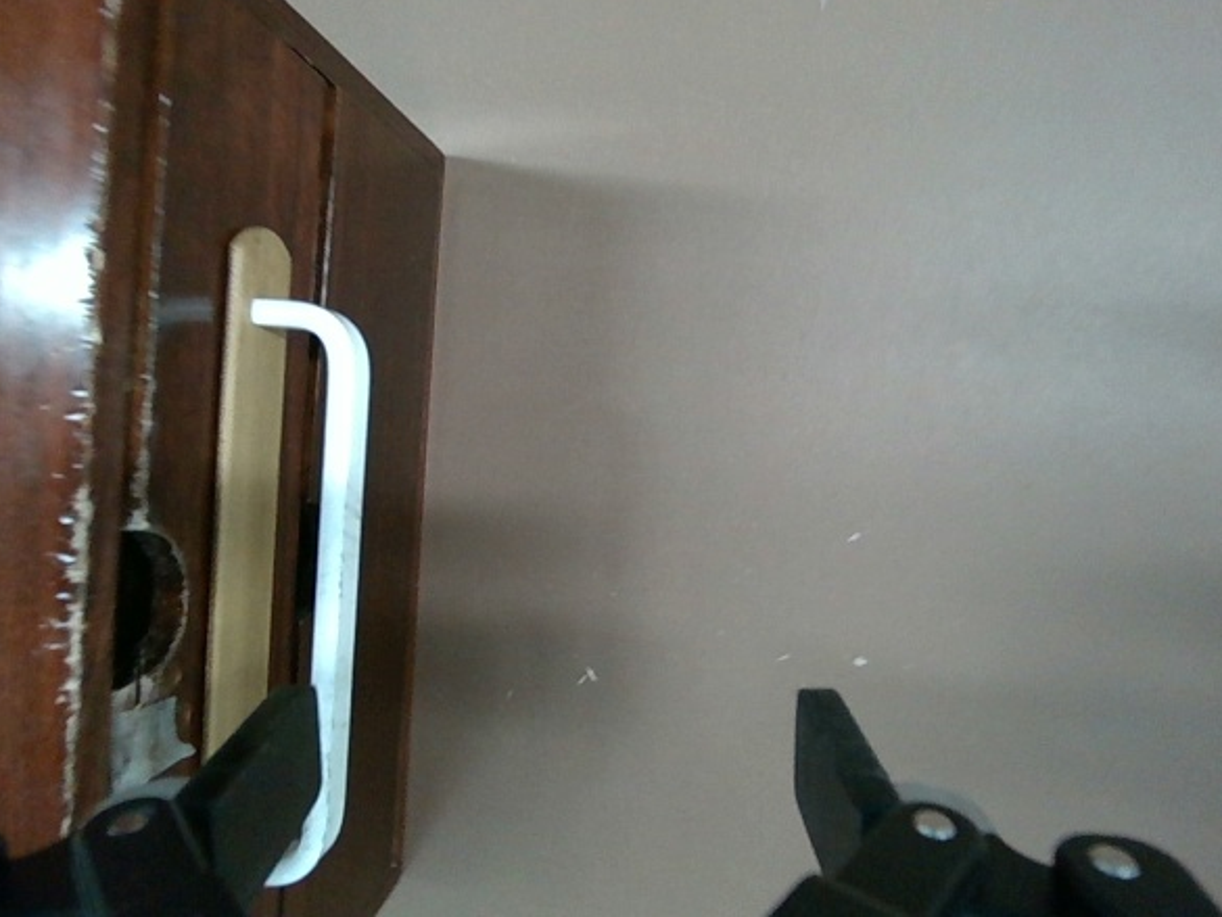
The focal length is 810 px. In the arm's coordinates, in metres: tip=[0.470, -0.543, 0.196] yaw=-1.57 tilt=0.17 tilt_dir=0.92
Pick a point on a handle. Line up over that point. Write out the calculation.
Handle: at (343, 343)
Going straight down, the gripper lands at: (649, 568)
Offset right in the picture: about -0.069 m
Offset up in the picture: about 0.087 m
Picture right, in the arm's axes = (cos(yaw), sin(yaw)) = (cos(-1.57), sin(-1.57)) = (0.001, -1.000)
Picture up, in the arm's axes = (-sin(yaw), cos(yaw)) = (1.000, 0.001)
Move = offset right * picture right + offset up * picture up = -0.069 * (0.001, -1.000) + 0.087 * (1.000, 0.001) = (0.087, 0.069) m
Target = tip + move = (0.470, -0.543) + (0.087, 0.069) = (0.557, -0.474) m
Length of the move = sqrt(0.087^2 + 0.069^2) = 0.111 m
Lined up already (within 0.02 m)? 0.111 >= 0.02, so no
